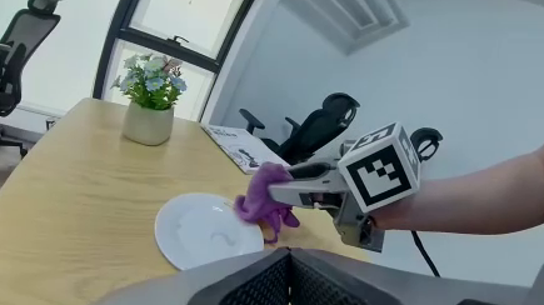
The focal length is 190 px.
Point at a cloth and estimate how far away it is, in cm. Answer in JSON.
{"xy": [255, 206], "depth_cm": 27.5}
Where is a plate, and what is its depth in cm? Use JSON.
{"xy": [196, 229], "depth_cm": 23.9}
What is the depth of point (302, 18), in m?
1.395
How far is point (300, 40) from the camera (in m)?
1.502
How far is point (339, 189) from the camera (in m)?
0.203
